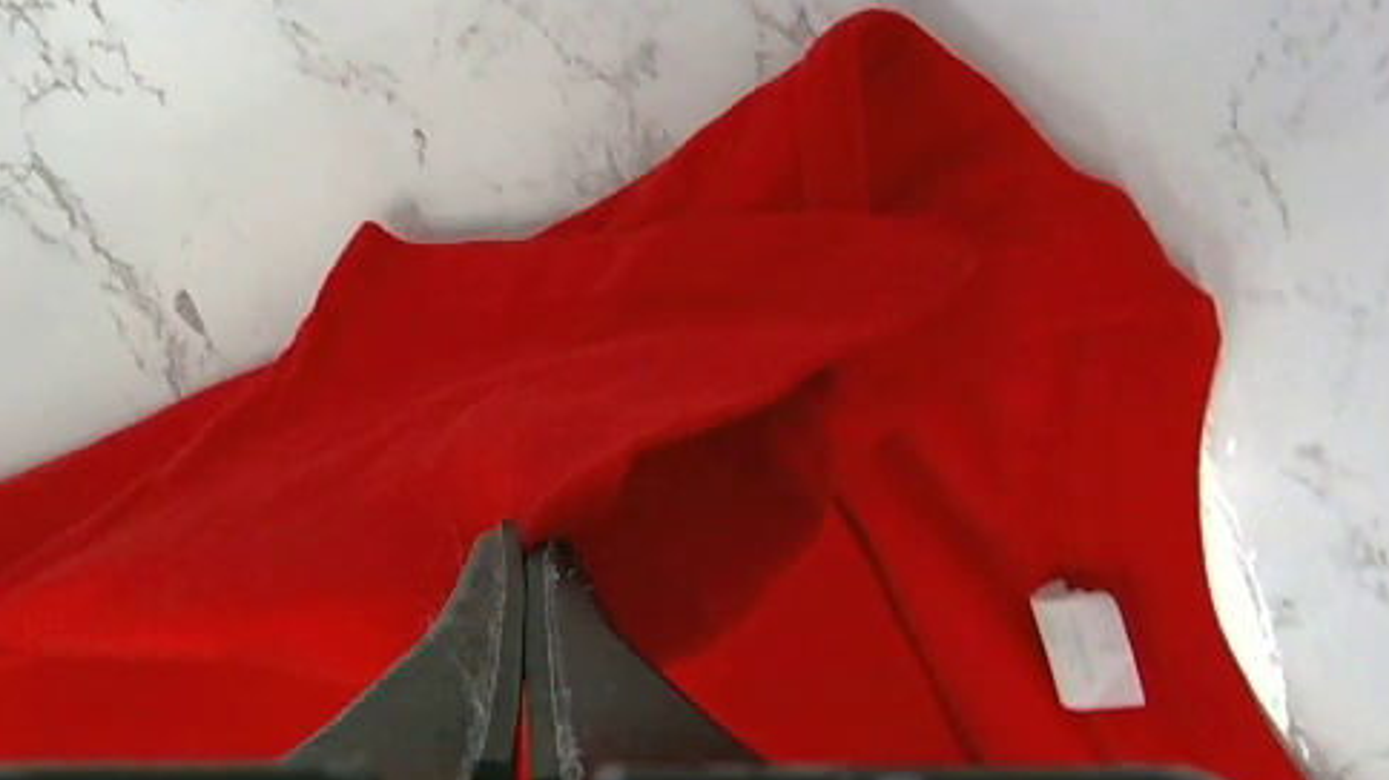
1. What's the distance from my viewpoint to the red cloth @ (856, 377), in inches? A rough figure will do. Just the number.
9
2. What is the maximum extent of the small white neck label @ (1080, 620), in inches? A rough figure will do. Just the number.
1
3. depth of the small white neck label @ (1080, 620)
In inches, please. A rough figure will do. Just the number.
9
